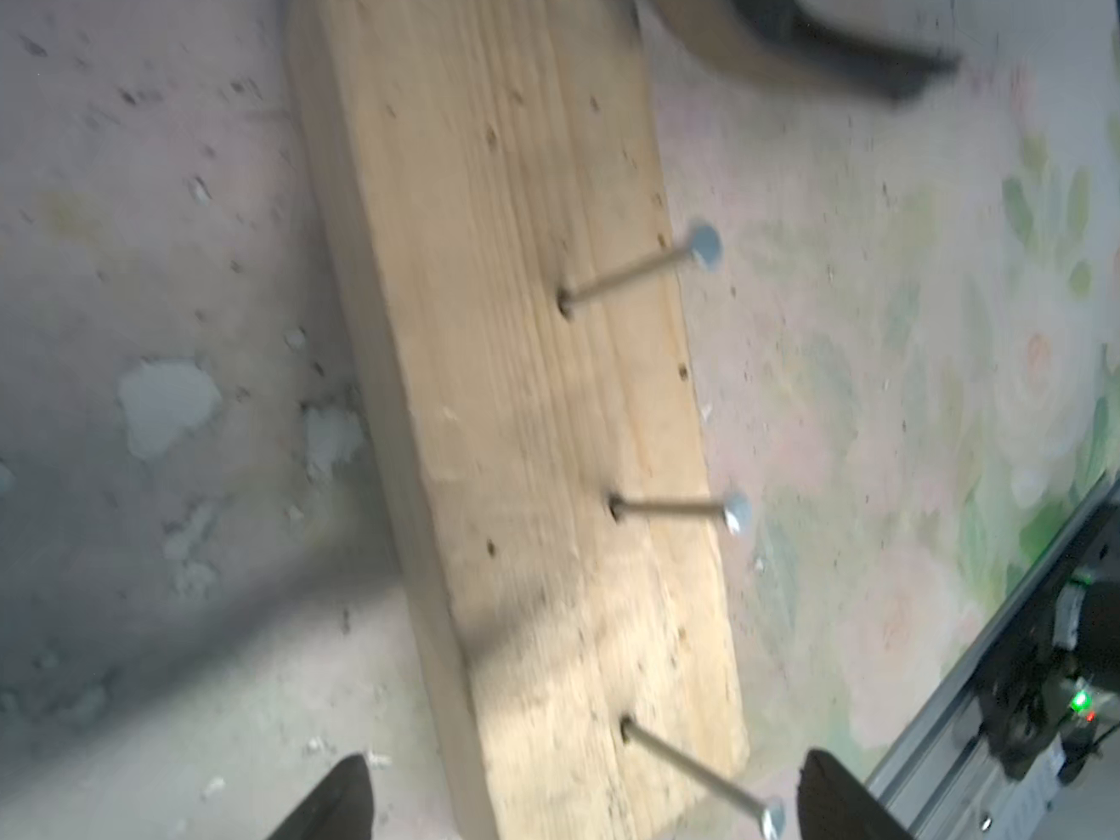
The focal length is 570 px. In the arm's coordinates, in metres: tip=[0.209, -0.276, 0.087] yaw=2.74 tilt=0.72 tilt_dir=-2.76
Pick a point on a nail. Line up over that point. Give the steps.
Nail: pixel (622, 277)
Spot straight below the gripper: (493, 683)
Offset right in the picture: about 0.031 m
Offset up in the picture: about 0.088 m
Picture right, in the arm's axes = (cos(yaw), sin(yaw)) = (cos(2.74), sin(2.74)) = (-0.920, 0.391)
Picture up, in the arm's axes = (-sin(yaw), cos(yaw)) = (-0.391, -0.920)
Move = offset right * picture right + offset up * picture up = 0.031 * (-0.920, 0.391) + 0.088 * (-0.391, -0.920) = (-0.063, -0.069) m
Target = tip + move = (0.209, -0.276) + (-0.063, -0.069) = (0.146, -0.345) m
Length of the move = sqrt((-0.063)^2 + (-0.069)^2) = 0.093 m
Lined up already (within 0.02 m)? 0.093 >= 0.02, so no
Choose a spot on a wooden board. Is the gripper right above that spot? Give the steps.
Wooden board: pixel (469, 75)
Spot straight below the gripper: (493, 683)
Offset right in the picture: about -0.007 m
Offset up in the picture: about 0.125 m
Picture right, in the arm's axes = (cos(yaw), sin(yaw)) = (cos(2.74), sin(2.74)) = (-0.920, 0.391)
Picture up, in the arm's axes = (-sin(yaw), cos(yaw)) = (-0.391, -0.920)
Move = offset right * picture right + offset up * picture up = -0.007 * (-0.920, 0.391) + 0.125 * (-0.391, -0.920) = (-0.042, -0.118) m
Target = tip + move = (0.209, -0.276) + (-0.042, -0.118) = (0.167, -0.394) m
Length of the move = sqrt((-0.042)^2 + (-0.118)^2) = 0.125 m
Lined up (within 0.02 m)? 0.125 >= 0.02, so no
